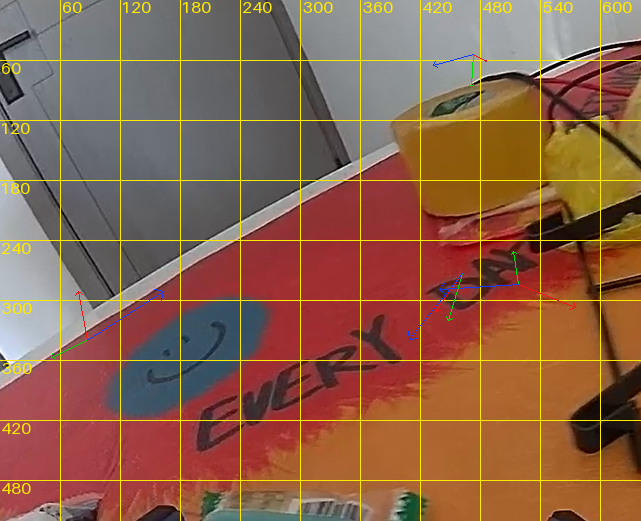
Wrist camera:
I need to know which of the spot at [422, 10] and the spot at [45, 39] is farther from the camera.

the spot at [45, 39]

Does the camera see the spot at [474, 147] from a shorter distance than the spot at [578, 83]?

yes

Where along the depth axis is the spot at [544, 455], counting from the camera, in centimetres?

18.2 centimeters

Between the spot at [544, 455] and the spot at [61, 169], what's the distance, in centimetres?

172.3 centimeters

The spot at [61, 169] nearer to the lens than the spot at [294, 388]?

no

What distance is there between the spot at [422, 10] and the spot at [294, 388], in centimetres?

98.5 centimeters

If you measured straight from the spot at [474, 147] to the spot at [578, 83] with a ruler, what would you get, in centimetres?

17.6 centimeters

